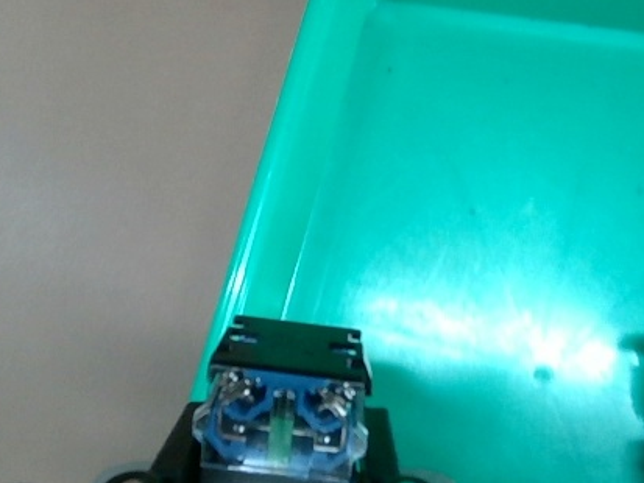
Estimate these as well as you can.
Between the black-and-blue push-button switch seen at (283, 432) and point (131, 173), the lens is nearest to the black-and-blue push-button switch seen at (283, 432).
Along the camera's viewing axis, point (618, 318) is 23 cm out.
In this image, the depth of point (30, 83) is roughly 31 cm.
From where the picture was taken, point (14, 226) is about 29 cm away.
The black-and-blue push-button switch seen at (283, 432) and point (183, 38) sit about 23 cm from each other.
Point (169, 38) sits 30 cm from the camera.
